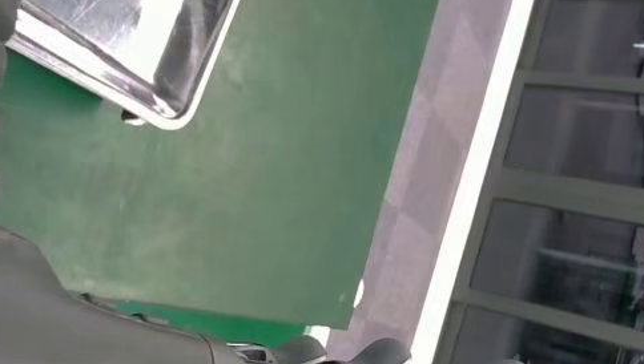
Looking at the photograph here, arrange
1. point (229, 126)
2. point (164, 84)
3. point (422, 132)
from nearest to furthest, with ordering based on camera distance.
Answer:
1. point (164, 84)
2. point (229, 126)
3. point (422, 132)

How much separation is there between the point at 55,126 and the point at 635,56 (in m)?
2.83

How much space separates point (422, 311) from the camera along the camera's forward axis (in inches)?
93.02

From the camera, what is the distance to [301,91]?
551 millimetres

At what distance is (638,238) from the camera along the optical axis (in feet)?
7.68

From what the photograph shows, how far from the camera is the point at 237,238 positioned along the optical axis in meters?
0.51

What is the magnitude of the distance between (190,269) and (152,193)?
0.245 ft

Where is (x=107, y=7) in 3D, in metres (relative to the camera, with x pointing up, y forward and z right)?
(0.085, 0.299, -0.103)

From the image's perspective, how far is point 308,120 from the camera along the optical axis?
22.16 inches

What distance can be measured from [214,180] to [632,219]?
7.655 ft

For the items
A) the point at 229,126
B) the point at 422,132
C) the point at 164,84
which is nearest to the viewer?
the point at 164,84

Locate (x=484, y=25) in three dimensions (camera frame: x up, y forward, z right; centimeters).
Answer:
(65.8, 241.3, 69.1)

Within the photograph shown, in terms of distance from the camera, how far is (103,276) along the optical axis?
413 millimetres

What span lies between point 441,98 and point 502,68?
1.772ft

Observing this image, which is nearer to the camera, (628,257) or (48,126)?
(48,126)

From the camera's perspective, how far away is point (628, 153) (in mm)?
2503

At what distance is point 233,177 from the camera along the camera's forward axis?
0.50 metres

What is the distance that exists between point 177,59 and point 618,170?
102.53 inches

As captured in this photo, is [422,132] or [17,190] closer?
[17,190]

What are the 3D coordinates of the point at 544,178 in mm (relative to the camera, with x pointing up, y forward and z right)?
(18, 2554, 1028)

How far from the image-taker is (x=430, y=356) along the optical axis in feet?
7.90

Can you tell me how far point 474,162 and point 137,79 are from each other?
2.30 meters

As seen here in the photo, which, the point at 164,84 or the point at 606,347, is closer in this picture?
the point at 164,84
